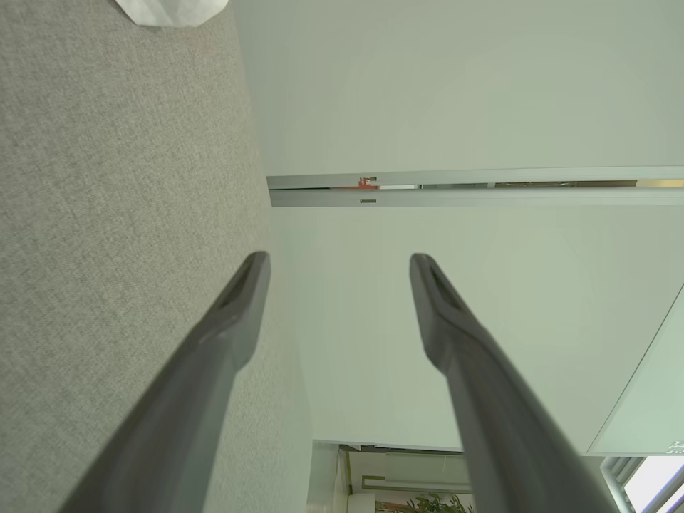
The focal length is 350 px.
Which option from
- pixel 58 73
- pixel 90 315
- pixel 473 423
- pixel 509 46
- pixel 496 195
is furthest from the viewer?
pixel 496 195

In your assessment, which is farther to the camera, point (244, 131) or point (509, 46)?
point (509, 46)

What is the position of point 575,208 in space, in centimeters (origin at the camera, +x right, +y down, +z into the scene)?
(49.4, -10.3, 74.3)

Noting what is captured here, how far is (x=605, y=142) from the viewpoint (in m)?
0.66

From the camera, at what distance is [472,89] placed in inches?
24.83

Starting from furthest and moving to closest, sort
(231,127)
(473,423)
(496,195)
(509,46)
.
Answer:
(496,195) > (509,46) > (231,127) > (473,423)

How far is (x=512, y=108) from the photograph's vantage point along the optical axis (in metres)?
0.64

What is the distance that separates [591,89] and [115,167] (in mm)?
762

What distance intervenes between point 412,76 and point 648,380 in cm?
107.3

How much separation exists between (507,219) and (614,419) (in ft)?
2.73

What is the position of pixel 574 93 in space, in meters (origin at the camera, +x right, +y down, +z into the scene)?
(0.420, -0.294, 0.620)

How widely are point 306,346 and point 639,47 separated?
3.257ft

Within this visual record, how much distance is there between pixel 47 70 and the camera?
0.430 feet

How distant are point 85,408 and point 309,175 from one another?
64.2cm

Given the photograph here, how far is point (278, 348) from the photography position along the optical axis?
1.484 feet

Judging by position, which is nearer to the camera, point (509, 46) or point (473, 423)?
point (473, 423)

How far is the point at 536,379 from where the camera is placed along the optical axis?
3.368ft

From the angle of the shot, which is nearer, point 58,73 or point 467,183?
point 58,73

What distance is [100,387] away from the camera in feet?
0.54

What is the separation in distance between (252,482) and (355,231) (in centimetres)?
56.1

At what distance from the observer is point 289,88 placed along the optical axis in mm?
647

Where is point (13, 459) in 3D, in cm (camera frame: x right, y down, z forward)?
(-12.9, 8.1, 12.7)

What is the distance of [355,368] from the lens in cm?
108.5
